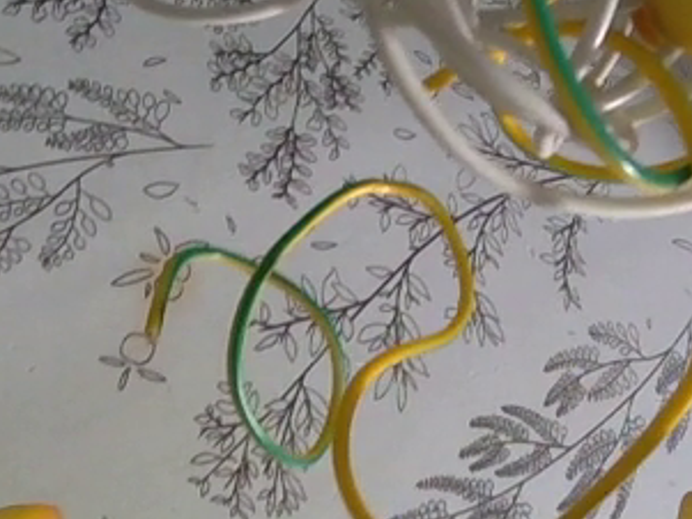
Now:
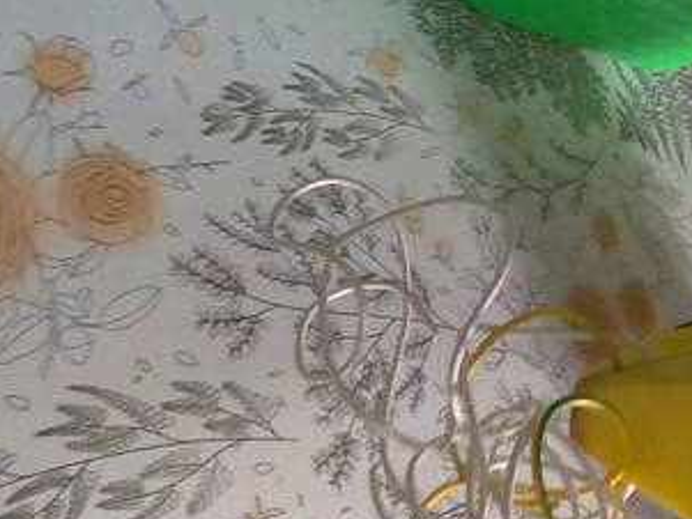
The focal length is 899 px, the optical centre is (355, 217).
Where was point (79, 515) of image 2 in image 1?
out of view
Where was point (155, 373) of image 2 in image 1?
out of view
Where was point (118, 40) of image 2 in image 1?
out of view
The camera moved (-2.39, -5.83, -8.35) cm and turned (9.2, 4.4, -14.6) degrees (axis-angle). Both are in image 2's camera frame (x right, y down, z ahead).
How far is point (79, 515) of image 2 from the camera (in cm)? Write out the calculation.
In image 1: out of view, so can't triangulate
Depth by eye ~ 20.7 cm
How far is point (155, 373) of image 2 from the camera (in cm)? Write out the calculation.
In image 1: out of view, so can't triangulate
Depth by eye ~ 23.3 cm
